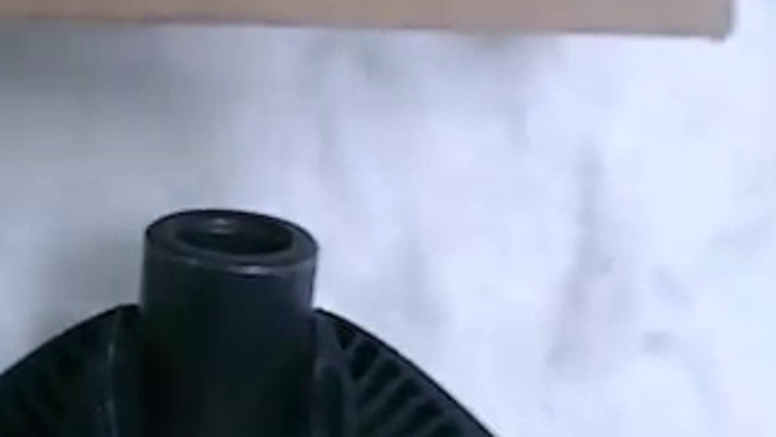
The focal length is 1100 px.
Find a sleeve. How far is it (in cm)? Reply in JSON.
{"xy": [223, 382], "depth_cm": 11.8}
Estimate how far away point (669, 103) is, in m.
0.134
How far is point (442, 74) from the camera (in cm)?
13.6
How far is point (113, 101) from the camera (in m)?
0.141
